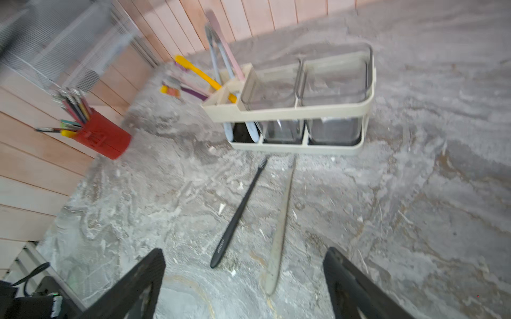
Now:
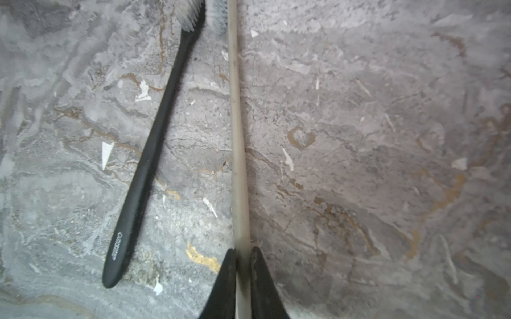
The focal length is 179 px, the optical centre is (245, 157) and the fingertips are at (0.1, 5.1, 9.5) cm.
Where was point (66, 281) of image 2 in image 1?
[189, 267]
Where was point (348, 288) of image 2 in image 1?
[321, 274]
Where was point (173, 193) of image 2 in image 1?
[246, 226]
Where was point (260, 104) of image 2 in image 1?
[283, 193]
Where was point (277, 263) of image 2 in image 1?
[290, 260]
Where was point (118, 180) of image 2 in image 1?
[224, 219]
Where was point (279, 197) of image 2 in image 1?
[291, 229]
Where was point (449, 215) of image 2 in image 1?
[359, 240]
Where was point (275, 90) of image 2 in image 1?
[290, 188]
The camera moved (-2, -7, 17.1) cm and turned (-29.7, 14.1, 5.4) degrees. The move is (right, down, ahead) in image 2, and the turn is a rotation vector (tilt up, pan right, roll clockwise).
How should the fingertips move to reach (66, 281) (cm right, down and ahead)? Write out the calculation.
In image 1: (189, 267)
Lens distortion: small
Without the rotation = (189, 267) rotated by (29.7, -14.1, -5.4) degrees = (155, 174)
Disparity in y = 174 − 281 = -107 px
Pixels from centre = 174 − 157 = 17 px
Depth = (focal length × move down − pixels from centre × move ahead) ÷ disparity = (179 × (-7) − 17 × 17.1) ÷ (-107) = (-1253 − 290.7) ÷ (-107) = -1543.7 ÷ (-107) = 14.4 cm
Right of the camera ≈ -14.4 cm
Down from the camera ≈ 9.4 cm
From the fingertips = (right, down, depth) − fingertips = (-14.4, 9.4, 14.4) − (0.1, 5.1, 9.5) = (-14.5, 4.3, 4.9) cm
Is that point where the fingertips would close? no
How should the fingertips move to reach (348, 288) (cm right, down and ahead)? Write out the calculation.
In image 1: (321, 274)
Lens distortion: small
Without the rotation = (321, 274) rotated by (29.7, -14.1, -5.4) degrees = (269, 160)
Disparity in y = 160 − 288 = -128 px
Pixels from centre = 160 − 157 = 3 px
Depth = (focal length × move down − pixels from centre × move ahead) ÷ disparity = (179 × (-7) − 3 × 17.1) ÷ (-128) = (-1253 − 51.3) ÷ (-128) = -1304.3 ÷ (-128) = 10.2 cm
Right of the camera ≈ 5.9 cm
Down from the camera ≈ 7.0 cm
From the fingertips = (right, down, depth) − fingertips = (5.9, 7.0, 10.2) − (0.1, 5.1, 9.5) = (5.8, 1.9, 0.7) cm
Is that point where the fingertips would close? no
